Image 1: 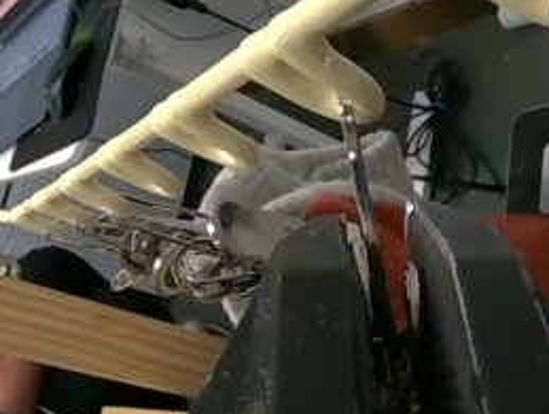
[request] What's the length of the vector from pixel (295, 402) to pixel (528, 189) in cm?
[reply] 108.5 cm
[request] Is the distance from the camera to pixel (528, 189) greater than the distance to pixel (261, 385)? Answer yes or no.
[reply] yes
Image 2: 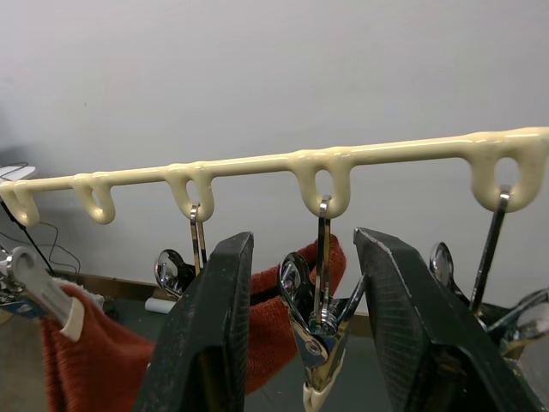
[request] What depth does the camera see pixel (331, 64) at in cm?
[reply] 70.4 cm
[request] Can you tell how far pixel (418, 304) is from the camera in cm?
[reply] 6.4 cm
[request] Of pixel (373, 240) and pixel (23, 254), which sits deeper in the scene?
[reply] pixel (23, 254)
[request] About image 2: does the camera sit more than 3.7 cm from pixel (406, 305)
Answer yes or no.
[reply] yes
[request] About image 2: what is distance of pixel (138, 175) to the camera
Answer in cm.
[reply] 12.3 cm
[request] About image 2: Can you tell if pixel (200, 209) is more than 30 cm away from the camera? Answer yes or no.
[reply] no
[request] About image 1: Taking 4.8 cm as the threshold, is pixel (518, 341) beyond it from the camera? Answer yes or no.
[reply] yes
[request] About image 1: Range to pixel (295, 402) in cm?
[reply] 6.6 cm
